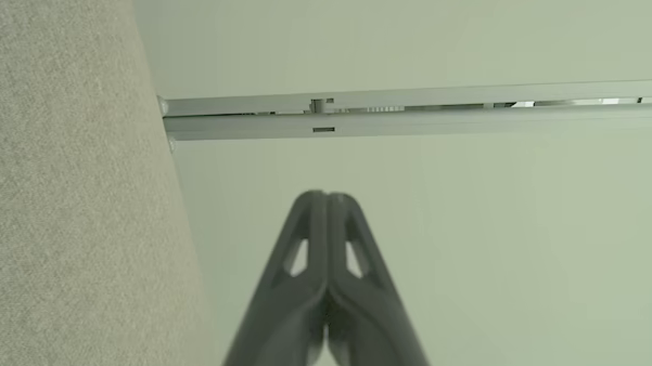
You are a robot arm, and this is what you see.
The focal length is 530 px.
Give me the range from the camera to point (45, 44). Give it in inches. Answer in a sentence.
The camera is 10.3 inches from point (45, 44).
What's the as-the-crow-flies distance from point (447, 362) to point (488, 141)? Give it in inches. Tell me briefly.
Approximately 20.3 inches.
Please verify whether the lens is less than 20 inches from point (329, 144).
no
